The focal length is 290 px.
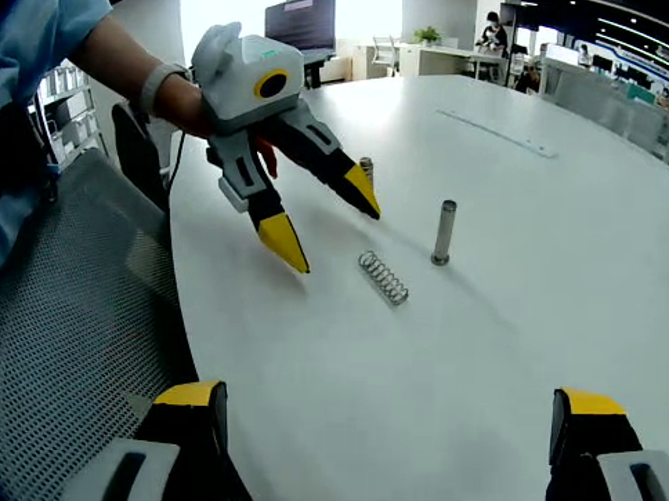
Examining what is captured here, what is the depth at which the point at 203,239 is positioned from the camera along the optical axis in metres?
0.30

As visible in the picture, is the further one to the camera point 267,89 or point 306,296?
point 306,296

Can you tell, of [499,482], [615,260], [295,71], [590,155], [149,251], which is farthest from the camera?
[590,155]

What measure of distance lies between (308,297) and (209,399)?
143mm

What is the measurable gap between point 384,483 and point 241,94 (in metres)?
0.26

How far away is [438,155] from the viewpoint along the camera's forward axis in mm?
404

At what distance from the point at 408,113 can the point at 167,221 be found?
20.12 inches

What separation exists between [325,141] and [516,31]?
12.161 ft

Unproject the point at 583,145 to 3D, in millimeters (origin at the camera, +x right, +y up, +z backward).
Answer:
(551, 244, -451)

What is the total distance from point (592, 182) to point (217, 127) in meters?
0.52

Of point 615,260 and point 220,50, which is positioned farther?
point 615,260

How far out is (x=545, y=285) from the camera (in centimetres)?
20.5

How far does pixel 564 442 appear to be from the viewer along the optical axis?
2.04 inches

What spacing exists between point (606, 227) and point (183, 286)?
0.48 meters

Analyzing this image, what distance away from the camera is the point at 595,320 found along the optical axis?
0.549 feet

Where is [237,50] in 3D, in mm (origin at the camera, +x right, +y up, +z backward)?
(-74, 138, -163)

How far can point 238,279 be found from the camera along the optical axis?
9.90 inches

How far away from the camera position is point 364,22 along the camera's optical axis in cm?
330.4

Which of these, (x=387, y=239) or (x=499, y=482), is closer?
(x=499, y=482)

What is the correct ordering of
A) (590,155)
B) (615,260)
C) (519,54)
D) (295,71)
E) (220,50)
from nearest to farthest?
(220,50), (295,71), (615,260), (590,155), (519,54)

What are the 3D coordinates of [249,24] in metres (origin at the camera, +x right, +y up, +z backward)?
(-1.270, 2.964, -2.926)

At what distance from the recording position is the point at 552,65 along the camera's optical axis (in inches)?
41.25

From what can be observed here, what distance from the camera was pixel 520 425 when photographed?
5.08 inches
